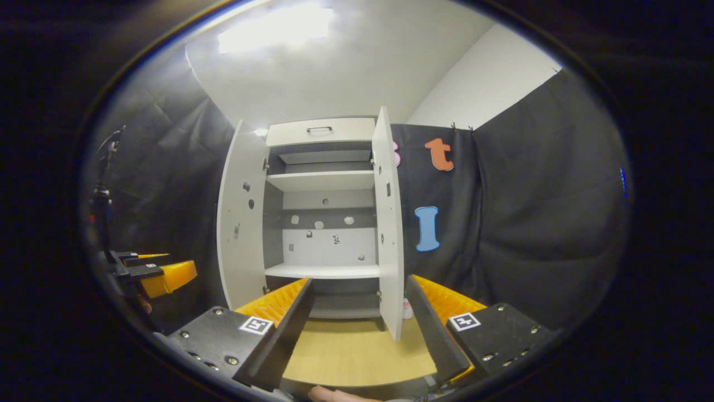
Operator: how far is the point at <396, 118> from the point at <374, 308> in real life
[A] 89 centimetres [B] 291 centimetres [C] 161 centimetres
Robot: [B]
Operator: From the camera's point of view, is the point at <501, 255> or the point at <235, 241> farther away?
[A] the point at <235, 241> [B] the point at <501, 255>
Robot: [B]
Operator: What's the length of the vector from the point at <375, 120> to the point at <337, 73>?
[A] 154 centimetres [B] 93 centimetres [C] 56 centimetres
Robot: [A]
